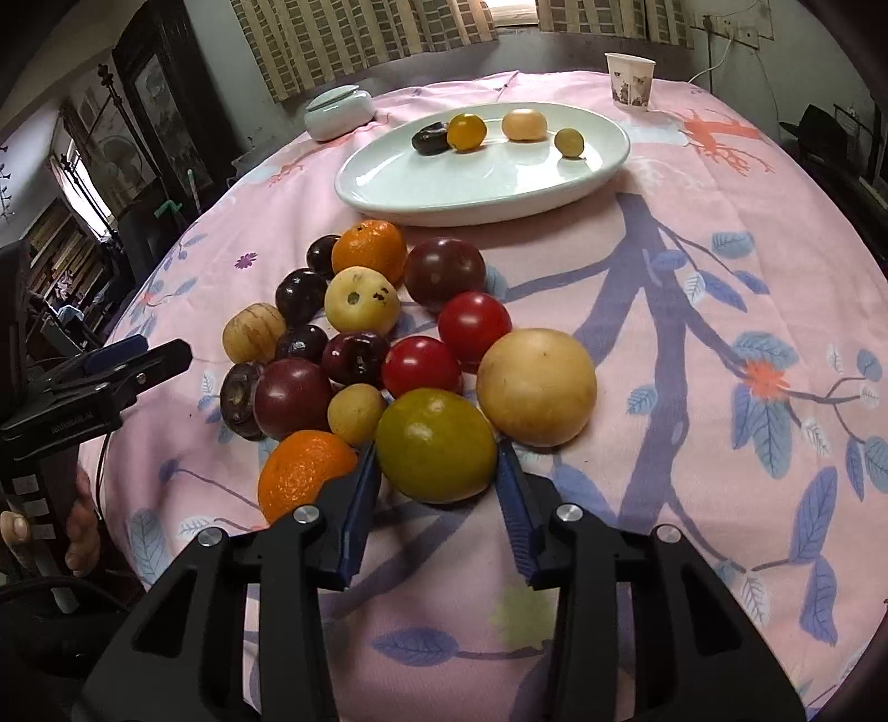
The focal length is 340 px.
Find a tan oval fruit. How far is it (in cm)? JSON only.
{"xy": [538, 387], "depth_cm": 10.9}
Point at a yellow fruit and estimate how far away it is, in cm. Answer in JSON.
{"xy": [359, 301], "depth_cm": 15.9}
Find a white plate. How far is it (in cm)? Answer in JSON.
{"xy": [500, 181], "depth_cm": 24.1}
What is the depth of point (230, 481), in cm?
14.7
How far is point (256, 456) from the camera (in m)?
0.154
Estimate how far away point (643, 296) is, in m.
0.152
